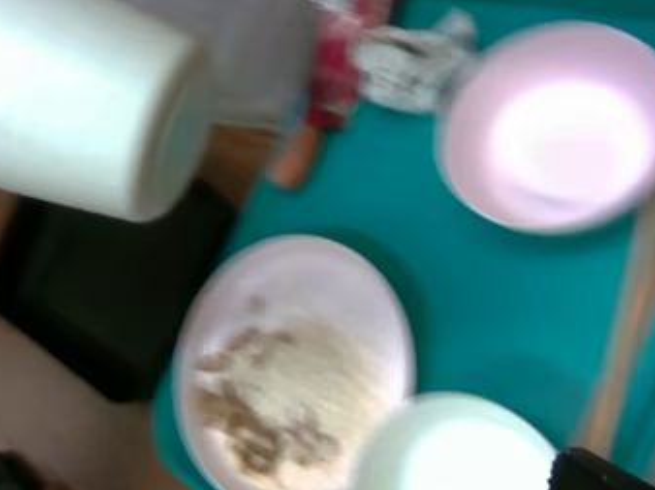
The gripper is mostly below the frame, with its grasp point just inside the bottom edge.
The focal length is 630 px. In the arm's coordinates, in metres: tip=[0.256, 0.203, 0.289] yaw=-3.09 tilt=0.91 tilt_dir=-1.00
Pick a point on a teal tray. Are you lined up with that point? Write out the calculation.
Teal tray: at (508, 293)
Going straight down, the gripper lands at: (567, 467)
Gap right in the picture ≈ -0.019 m
Gap up in the picture ≈ 0.097 m
Picture right, in the arm's axes = (cos(yaw), sin(yaw)) = (cos(-3.09), sin(-3.09)) = (-0.999, -0.052)
Picture up, in the arm's axes = (-sin(yaw), cos(yaw)) = (0.052, -0.999)
Move = gap right * picture right + gap up * picture up = -0.019 * (-0.999, -0.052) + 0.097 * (0.052, -0.999) = (0.024, -0.096) m
New position = tip + move = (0.256, 0.203) + (0.024, -0.096) = (0.280, 0.107) m
Length of the move = sqrt(0.024^2 + (-0.096)^2) = 0.099 m
Lined up (within 0.02 m)? 0.099 >= 0.02, so no
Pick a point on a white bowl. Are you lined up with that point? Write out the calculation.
White bowl: at (564, 119)
Going straight down, the gripper lands at: (567, 467)
Gap right in the picture ≈ 0.027 m
Gap up in the picture ≈ 0.193 m
Picture right, in the arm's axes = (cos(yaw), sin(yaw)) = (cos(-3.09), sin(-3.09)) = (-0.999, -0.052)
Picture up, in the arm's axes = (-sin(yaw), cos(yaw)) = (0.052, -0.999)
Move = gap right * picture right + gap up * picture up = 0.027 * (-0.999, -0.052) + 0.193 * (0.052, -0.999) = (-0.017, -0.194) m
New position = tip + move = (0.256, 0.203) + (-0.017, -0.194) = (0.239, 0.009) m
Length of the move = sqrt((-0.017)^2 + (-0.194)^2) = 0.195 m
Lined up (within 0.02 m)? 0.195 >= 0.02, so no
